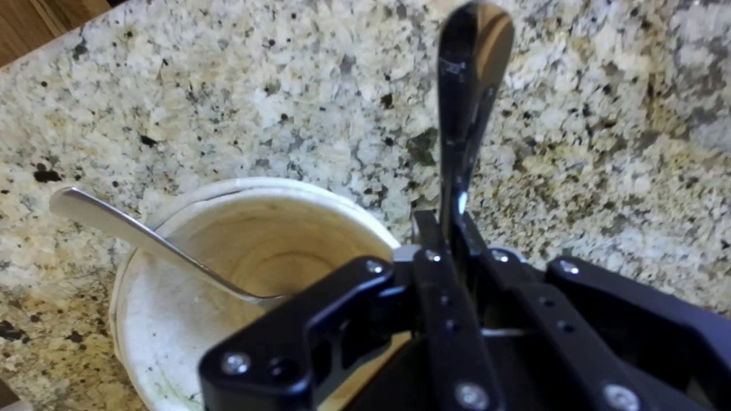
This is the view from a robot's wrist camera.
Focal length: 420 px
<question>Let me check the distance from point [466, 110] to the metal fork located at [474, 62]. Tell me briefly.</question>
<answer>Measured in 3D, the distance from point [466, 110] to the metal fork located at [474, 62] is 1.5 cm.</answer>
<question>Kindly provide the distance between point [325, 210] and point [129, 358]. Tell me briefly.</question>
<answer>A string stretched from point [325, 210] to point [129, 358] would measure 16.8 cm.</answer>
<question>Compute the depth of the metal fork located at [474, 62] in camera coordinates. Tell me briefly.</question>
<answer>The metal fork located at [474, 62] is at a depth of 12.9 cm.</answer>
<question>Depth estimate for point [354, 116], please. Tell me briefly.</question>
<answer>Point [354, 116] sits 29.6 cm from the camera.</answer>
